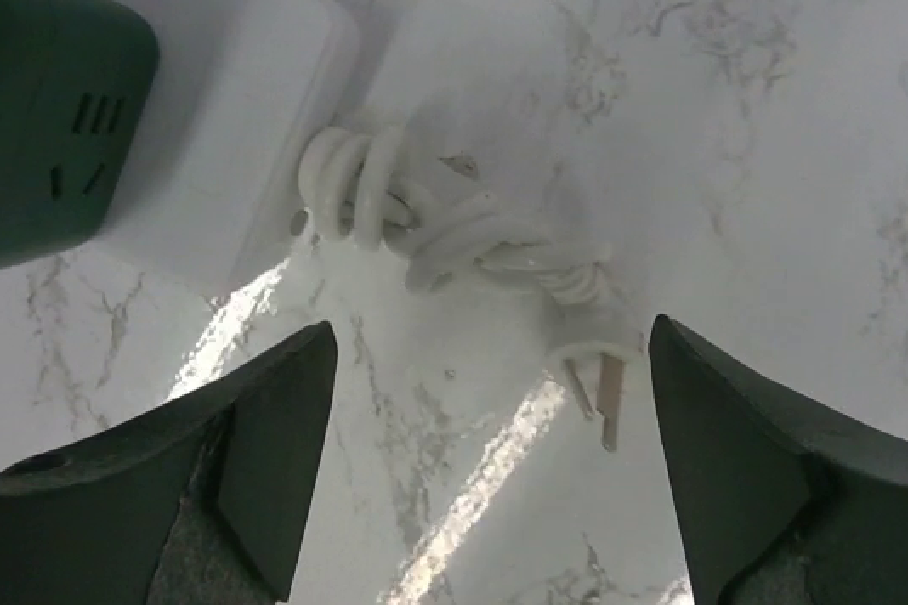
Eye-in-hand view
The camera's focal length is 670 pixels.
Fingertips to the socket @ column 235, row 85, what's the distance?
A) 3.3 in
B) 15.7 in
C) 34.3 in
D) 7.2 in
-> A
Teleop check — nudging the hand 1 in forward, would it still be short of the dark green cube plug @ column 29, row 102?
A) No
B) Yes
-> A
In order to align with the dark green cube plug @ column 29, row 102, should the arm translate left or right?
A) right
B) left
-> B
